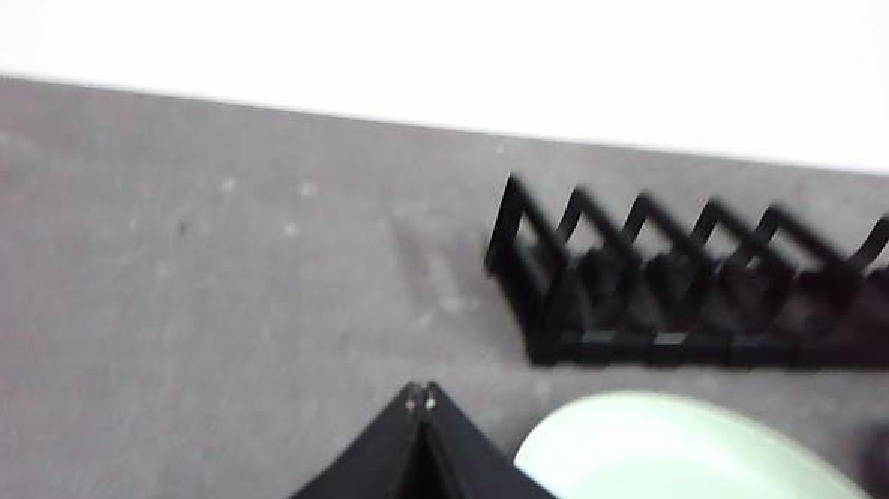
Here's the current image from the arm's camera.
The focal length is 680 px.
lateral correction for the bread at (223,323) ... Not in the image
